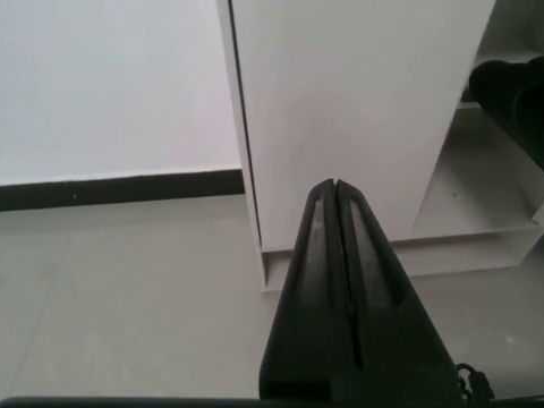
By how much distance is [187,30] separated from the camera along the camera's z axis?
50.1 centimetres

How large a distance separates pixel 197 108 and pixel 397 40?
35.7 cm

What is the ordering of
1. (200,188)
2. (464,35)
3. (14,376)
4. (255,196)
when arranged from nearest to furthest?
(464,35), (255,196), (14,376), (200,188)

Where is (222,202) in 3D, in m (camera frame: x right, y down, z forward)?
(-0.088, -0.003, 0.687)

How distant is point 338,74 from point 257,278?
0.37m

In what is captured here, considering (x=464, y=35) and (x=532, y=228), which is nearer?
(x=464, y=35)

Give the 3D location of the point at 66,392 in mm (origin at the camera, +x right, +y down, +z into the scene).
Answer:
(-272, 251, 513)

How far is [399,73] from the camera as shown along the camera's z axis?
0.32 meters

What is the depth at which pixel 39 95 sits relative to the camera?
1.833 feet

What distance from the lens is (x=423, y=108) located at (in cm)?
34.5

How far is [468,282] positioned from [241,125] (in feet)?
1.51

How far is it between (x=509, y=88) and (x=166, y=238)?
21.24 inches

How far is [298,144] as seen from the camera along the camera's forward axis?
0.36 m

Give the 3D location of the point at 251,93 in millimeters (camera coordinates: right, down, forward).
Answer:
(-17, -94, 320)

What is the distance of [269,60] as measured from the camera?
30.1 cm

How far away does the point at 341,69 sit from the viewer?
311 mm

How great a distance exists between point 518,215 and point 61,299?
27.47 inches

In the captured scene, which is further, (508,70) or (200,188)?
(200,188)

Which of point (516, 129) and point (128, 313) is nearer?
point (516, 129)

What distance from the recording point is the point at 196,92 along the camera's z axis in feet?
1.84

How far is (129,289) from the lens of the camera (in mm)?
599

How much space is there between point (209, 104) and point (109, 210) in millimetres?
279

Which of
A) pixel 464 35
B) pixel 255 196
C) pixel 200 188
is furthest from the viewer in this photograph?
pixel 200 188
